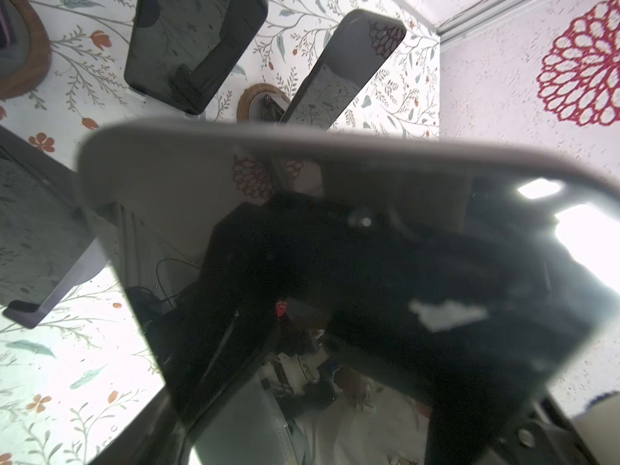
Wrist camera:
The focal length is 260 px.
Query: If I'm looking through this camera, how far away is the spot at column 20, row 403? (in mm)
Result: Its depth is about 209 millimetres.
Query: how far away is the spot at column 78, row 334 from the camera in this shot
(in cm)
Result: Close to 23.1 centimetres.
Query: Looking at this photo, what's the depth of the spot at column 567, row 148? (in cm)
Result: About 52.9 centimetres from the camera.
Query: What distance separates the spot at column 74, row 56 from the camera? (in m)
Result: The spot at column 74, row 56 sits about 0.220 metres away.
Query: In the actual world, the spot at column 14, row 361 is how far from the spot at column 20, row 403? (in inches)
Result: Estimated: 1.4 inches.
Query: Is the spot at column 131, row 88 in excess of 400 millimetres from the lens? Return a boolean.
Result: false
